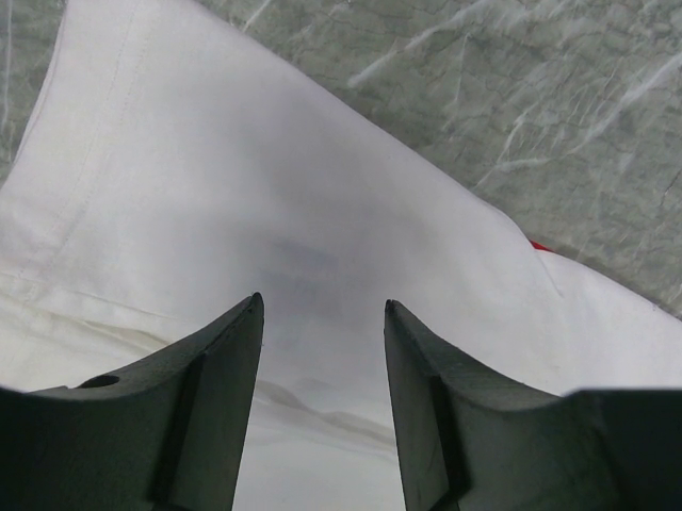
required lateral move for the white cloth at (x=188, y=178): left
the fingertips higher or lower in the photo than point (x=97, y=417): higher
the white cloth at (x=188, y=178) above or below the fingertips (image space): above
